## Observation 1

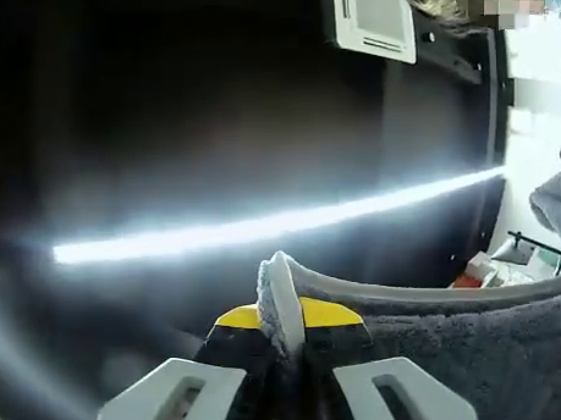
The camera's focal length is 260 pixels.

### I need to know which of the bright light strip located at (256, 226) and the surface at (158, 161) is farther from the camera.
the bright light strip located at (256, 226)

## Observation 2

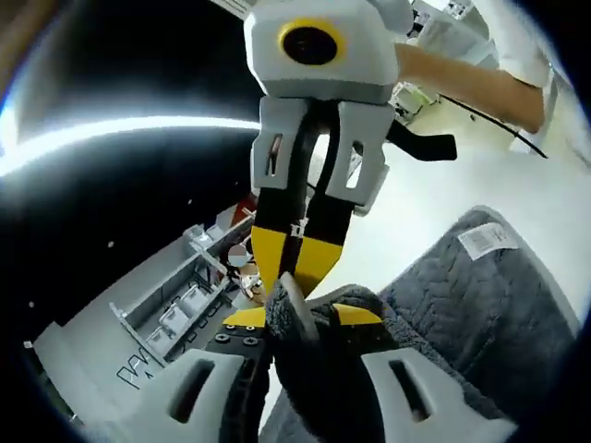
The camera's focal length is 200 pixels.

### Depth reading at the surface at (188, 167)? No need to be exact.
2.5 m

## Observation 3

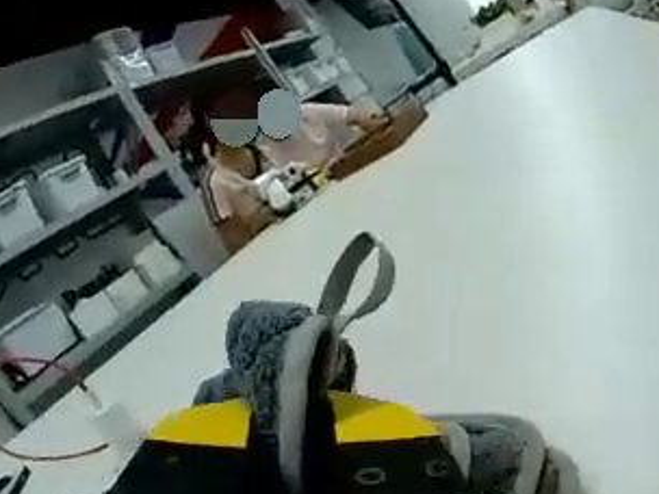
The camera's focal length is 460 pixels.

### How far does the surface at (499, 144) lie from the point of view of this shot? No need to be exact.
0.6 m

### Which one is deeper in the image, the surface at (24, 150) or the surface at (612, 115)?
the surface at (24, 150)

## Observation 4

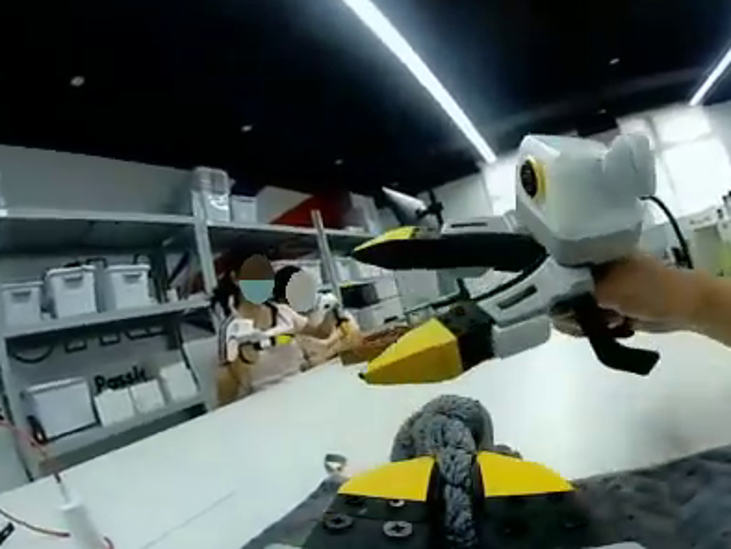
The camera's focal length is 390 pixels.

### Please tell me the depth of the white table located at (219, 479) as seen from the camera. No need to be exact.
0.4 m

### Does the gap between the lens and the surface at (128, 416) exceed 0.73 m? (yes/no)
yes

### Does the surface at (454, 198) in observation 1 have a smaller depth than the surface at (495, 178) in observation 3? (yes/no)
no

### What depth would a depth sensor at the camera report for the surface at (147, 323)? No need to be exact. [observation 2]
1.6 m

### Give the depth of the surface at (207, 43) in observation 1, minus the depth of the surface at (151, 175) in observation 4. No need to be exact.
-1.6 m

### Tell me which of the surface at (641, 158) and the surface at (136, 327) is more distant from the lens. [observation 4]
the surface at (136, 327)

